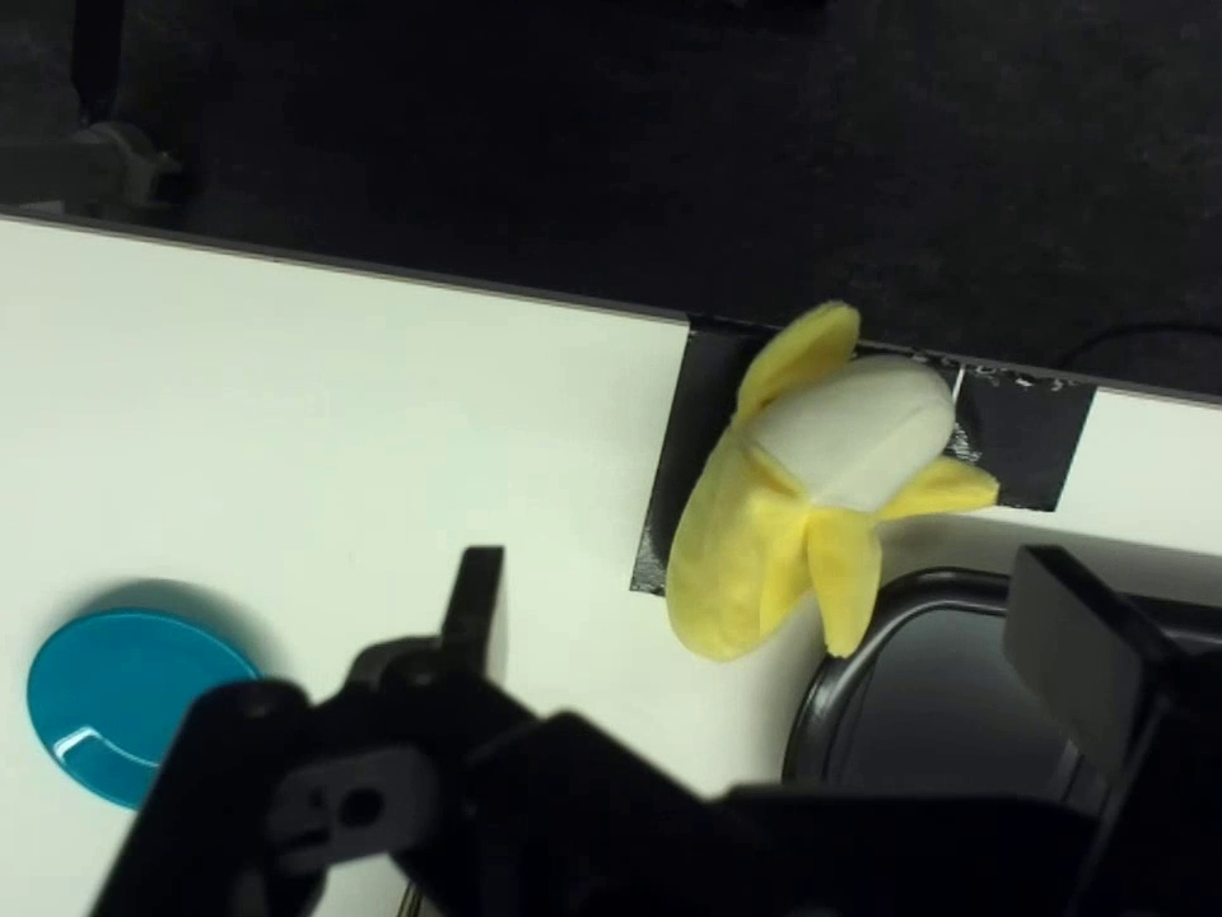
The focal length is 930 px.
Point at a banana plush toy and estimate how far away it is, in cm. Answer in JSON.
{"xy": [730, 561], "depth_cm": 28.9}
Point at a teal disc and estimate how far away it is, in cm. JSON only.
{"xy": [124, 699], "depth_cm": 38.3}
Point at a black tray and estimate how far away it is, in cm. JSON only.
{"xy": [932, 699], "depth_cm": 37.3}
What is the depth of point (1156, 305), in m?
1.09
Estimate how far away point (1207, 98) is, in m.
1.02
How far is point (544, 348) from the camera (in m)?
0.34
